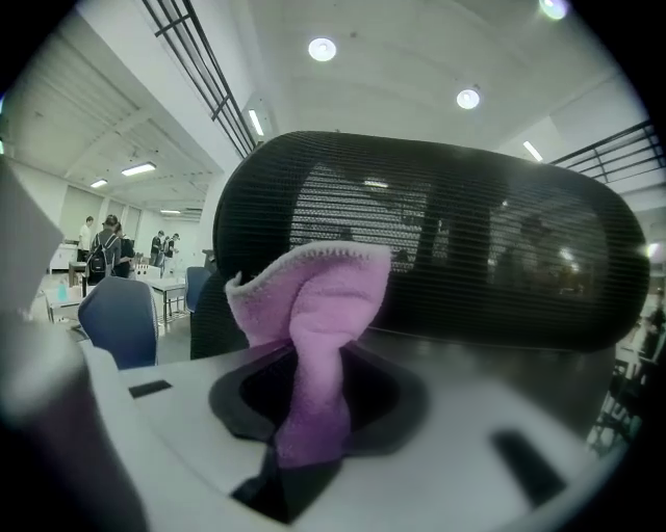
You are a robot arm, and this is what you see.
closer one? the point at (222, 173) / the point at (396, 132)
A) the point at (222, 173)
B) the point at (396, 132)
A
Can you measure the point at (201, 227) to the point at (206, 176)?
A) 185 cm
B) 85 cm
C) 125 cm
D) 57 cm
C
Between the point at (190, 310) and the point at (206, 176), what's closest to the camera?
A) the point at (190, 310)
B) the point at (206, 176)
A
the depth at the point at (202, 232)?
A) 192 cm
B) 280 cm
A
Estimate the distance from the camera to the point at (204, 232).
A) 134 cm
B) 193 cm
B
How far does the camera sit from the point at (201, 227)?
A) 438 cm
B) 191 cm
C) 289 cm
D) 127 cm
B
